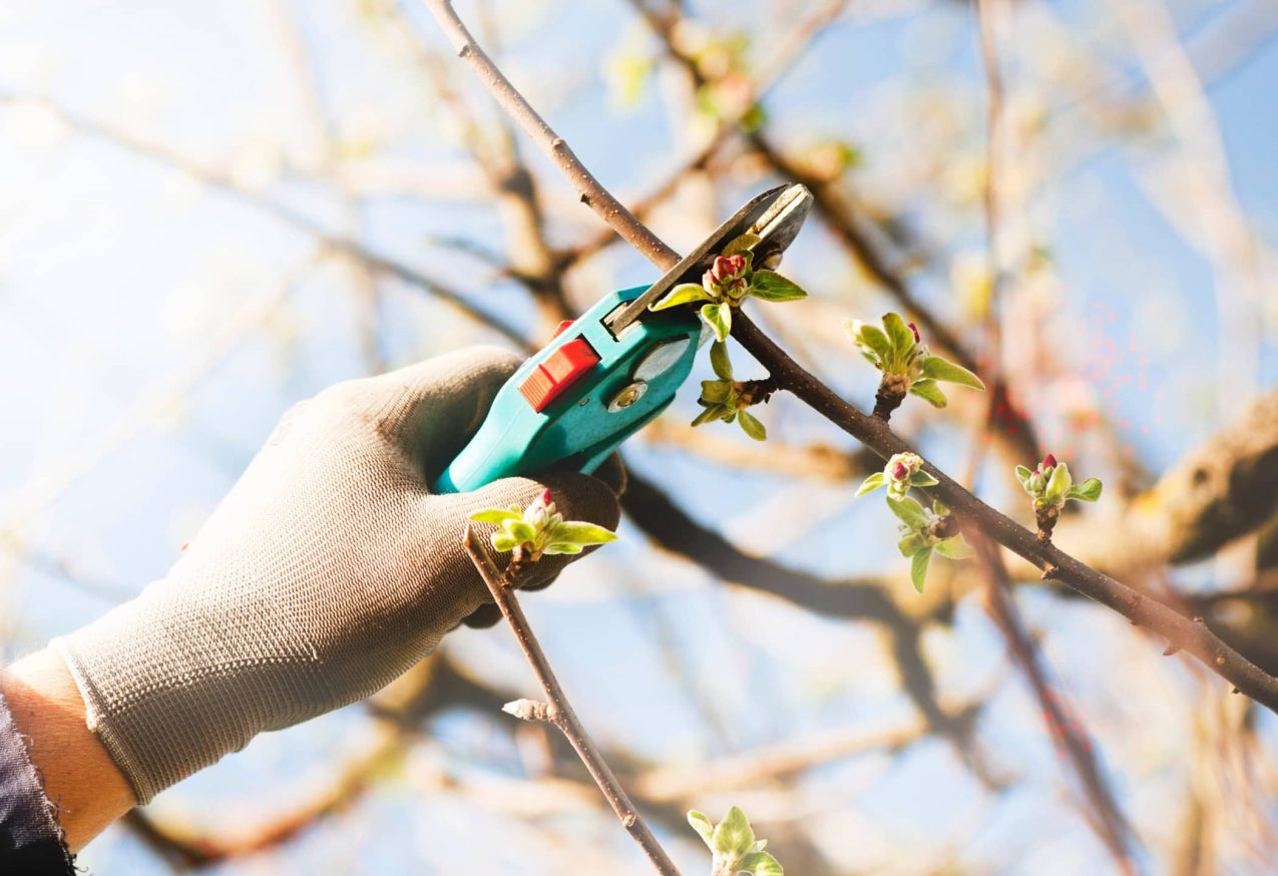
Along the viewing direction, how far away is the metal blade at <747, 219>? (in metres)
About 0.272 m

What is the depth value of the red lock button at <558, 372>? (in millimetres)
About 301 mm

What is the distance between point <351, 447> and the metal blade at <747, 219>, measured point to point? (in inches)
About 6.4 in

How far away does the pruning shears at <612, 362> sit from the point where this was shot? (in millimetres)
About 298 mm

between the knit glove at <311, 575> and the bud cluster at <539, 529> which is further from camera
The knit glove

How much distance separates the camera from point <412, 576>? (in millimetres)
About 318 mm

